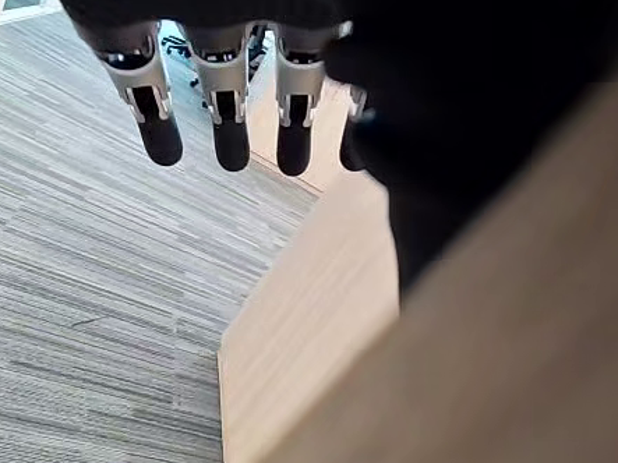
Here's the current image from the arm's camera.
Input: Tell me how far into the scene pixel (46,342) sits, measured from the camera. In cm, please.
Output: 79.8
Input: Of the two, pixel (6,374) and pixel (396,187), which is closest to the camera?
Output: pixel (396,187)
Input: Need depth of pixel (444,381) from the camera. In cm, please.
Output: 5.1
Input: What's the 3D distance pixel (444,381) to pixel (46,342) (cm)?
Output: 94.4
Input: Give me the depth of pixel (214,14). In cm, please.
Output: 6.3
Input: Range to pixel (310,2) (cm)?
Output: 6.2
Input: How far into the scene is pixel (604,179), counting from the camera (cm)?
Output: 4.2
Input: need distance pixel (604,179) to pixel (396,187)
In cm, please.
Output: 2.4
